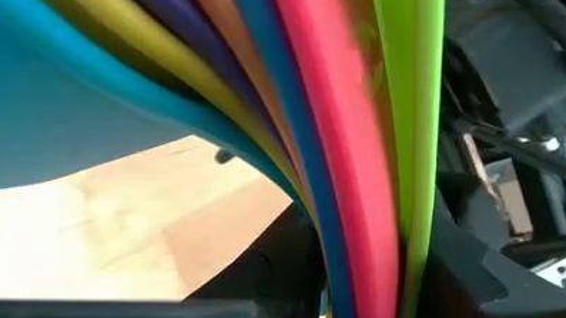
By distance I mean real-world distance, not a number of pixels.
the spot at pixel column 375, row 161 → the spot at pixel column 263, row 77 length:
1.9 cm
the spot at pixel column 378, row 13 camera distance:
6.3 cm
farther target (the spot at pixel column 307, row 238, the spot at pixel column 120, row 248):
the spot at pixel column 120, row 248
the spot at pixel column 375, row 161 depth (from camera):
6.4 cm
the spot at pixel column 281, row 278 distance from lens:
6.6 cm
